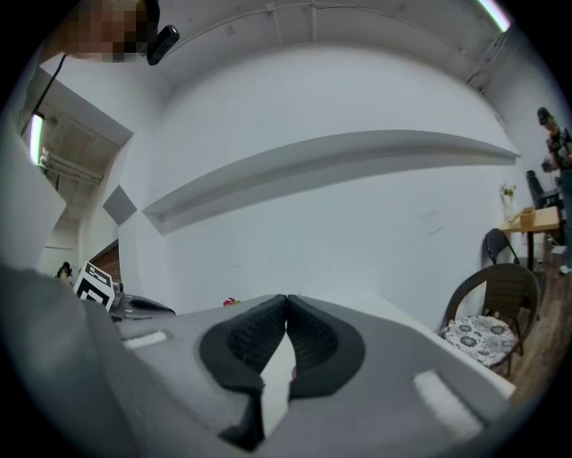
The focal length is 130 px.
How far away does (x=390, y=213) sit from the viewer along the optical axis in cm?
57.1

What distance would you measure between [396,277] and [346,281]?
0.856 feet

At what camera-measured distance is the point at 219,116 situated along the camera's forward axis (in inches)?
24.09

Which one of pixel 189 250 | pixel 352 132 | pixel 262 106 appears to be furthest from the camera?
pixel 189 250

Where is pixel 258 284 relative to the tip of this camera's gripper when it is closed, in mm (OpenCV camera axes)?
(-132, 223, 505)

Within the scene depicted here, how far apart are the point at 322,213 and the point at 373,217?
250 mm

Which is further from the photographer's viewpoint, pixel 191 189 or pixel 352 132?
pixel 191 189

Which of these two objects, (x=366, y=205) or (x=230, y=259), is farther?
(x=230, y=259)

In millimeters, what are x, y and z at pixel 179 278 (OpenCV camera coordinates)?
(-679, 321, 681)

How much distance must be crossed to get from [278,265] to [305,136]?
22.98 inches

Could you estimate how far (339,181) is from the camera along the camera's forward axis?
2.063 feet

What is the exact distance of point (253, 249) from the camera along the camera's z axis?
640 millimetres

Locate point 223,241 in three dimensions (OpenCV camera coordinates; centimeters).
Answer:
(-33.4, 7.2, 66.7)

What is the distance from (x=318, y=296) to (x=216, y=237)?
23.40 inches

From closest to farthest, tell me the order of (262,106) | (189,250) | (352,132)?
(352,132) < (262,106) < (189,250)

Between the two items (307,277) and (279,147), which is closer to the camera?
(279,147)

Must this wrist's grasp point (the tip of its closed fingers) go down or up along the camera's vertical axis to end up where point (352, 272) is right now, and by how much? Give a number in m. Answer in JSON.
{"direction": "down", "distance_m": 0.151}

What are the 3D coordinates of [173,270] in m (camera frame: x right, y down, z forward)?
(-0.732, 0.278, 0.695)

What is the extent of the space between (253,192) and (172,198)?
49.4cm

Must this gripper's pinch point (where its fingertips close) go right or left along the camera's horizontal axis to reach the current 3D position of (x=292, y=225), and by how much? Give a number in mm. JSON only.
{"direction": "right", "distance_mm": 31}

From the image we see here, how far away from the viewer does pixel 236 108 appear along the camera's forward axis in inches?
23.70

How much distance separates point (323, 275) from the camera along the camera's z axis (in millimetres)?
578

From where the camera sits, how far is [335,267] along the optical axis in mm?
576

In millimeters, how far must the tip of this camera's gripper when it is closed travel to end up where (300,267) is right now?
512

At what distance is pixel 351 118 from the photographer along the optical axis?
0.493 m

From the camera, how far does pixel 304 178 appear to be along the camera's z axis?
65.5 cm
